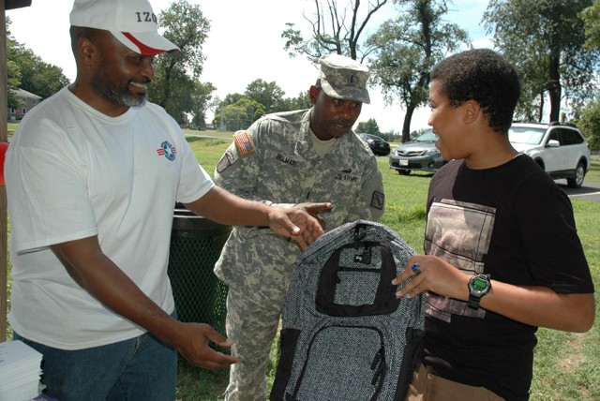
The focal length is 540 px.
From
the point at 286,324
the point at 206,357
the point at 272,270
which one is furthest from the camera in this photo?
the point at 272,270

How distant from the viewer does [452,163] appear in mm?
2178

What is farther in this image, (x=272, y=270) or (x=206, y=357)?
(x=272, y=270)

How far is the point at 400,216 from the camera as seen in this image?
29.5ft

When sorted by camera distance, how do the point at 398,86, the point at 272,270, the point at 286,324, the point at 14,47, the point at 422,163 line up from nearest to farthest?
1. the point at 286,324
2. the point at 272,270
3. the point at 422,163
4. the point at 398,86
5. the point at 14,47

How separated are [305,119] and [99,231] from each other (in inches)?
62.3

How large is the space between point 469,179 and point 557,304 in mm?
542

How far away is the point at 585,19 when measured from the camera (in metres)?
24.9

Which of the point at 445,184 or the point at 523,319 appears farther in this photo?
the point at 445,184

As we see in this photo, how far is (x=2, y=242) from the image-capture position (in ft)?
7.25

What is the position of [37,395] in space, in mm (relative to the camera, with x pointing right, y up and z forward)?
(-731, -546, 1515)

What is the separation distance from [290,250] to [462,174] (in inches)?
52.9

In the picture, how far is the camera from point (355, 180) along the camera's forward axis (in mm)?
3188

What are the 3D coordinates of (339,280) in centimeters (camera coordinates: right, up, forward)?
(15, -30, 205)

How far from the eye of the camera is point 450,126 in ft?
6.46

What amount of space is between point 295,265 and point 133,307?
64 cm

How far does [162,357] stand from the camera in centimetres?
223

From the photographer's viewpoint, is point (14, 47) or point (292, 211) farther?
point (14, 47)

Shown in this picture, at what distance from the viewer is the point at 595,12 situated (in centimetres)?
2427

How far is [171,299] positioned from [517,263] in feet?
4.46

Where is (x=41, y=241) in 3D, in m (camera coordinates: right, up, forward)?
(-0.78, -0.12, 1.64)

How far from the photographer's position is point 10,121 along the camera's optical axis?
6562 centimetres

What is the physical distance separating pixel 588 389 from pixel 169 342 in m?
3.64
